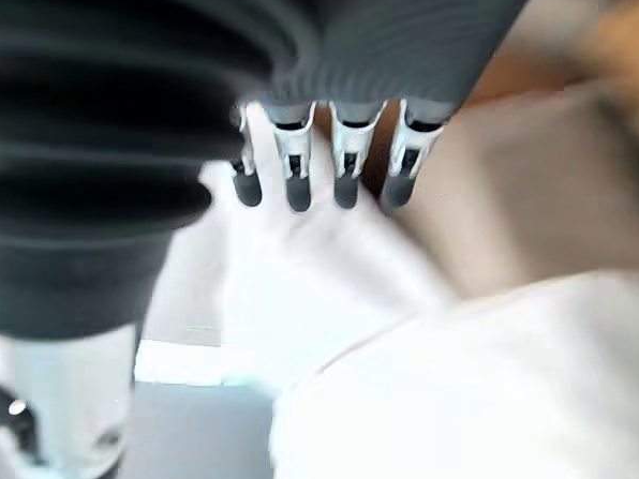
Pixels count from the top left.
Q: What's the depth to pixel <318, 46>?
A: Roughly 0.067 m from the viewpoint.
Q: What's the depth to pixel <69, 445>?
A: Roughly 0.089 m from the viewpoint.
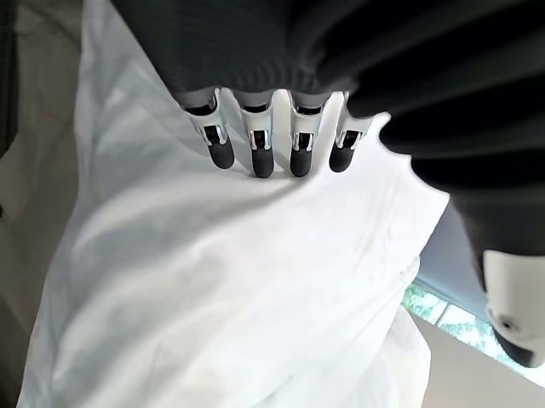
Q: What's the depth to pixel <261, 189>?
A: Roughly 0.176 m from the viewpoint.
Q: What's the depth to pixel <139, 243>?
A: Roughly 0.160 m from the viewpoint.
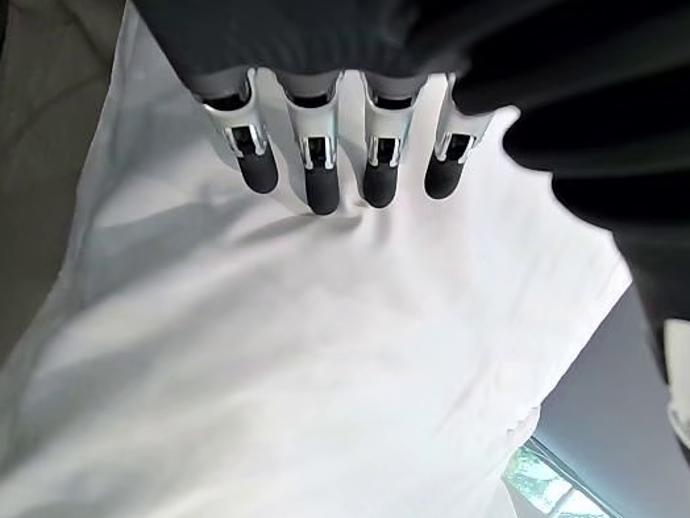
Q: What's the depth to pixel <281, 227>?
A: Roughly 0.174 m from the viewpoint.
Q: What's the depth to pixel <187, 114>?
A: Roughly 0.169 m from the viewpoint.
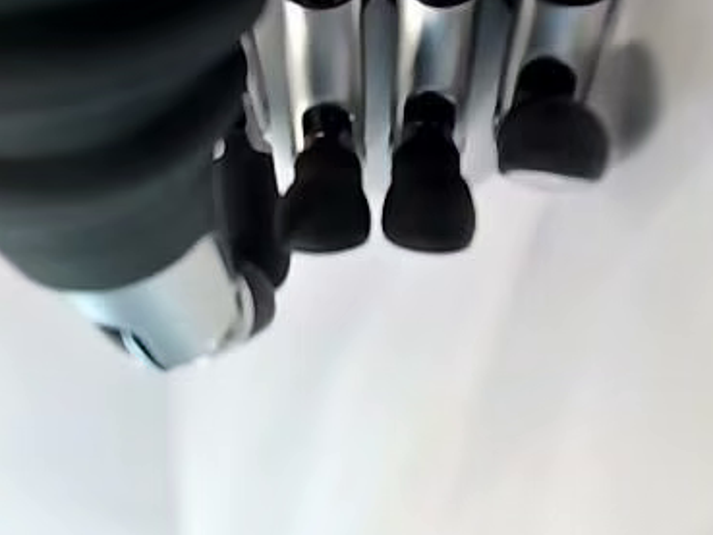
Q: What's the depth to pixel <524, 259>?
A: Roughly 0.126 m from the viewpoint.
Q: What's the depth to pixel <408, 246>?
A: Roughly 0.101 m from the viewpoint.
